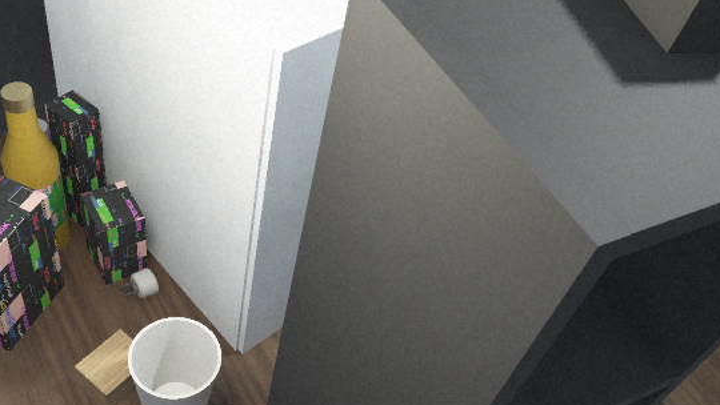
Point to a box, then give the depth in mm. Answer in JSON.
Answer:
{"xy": [2, 261], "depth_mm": 698}

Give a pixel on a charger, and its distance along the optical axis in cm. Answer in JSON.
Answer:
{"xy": [142, 284], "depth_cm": 84.1}

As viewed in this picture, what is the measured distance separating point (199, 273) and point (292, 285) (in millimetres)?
229

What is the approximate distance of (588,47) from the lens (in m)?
0.40

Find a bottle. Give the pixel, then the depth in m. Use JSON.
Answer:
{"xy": [32, 155], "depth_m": 0.765}

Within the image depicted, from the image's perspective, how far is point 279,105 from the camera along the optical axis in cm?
57.2

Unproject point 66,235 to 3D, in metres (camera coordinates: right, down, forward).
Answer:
(-0.358, 0.040, 0.880)

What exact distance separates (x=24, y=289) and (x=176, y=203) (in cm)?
18.5

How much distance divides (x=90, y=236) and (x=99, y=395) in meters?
0.19

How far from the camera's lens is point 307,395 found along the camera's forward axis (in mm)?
661

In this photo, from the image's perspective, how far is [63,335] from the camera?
2.652 feet

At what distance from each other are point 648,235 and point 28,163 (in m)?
0.65

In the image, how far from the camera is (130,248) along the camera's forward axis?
0.84 m

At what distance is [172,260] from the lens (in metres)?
0.86

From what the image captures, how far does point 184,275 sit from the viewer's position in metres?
0.85

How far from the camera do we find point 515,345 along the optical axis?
14.51 inches

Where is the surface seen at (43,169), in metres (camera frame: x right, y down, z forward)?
(-0.342, -0.035, 0.780)

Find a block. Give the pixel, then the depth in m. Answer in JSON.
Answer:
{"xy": [107, 371], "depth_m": 0.750}
